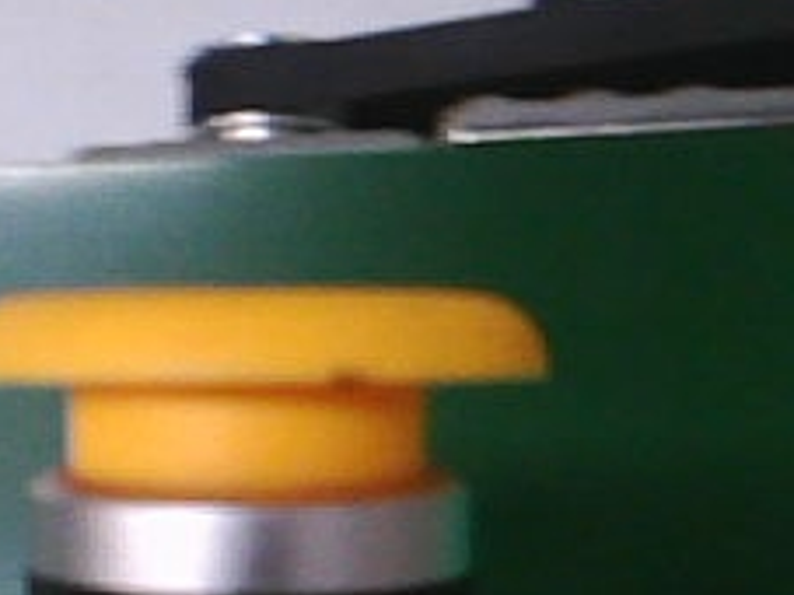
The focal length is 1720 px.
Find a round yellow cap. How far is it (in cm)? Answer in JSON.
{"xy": [267, 397], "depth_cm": 9.4}
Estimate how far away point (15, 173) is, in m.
0.235
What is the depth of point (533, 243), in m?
0.227
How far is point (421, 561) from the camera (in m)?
0.097
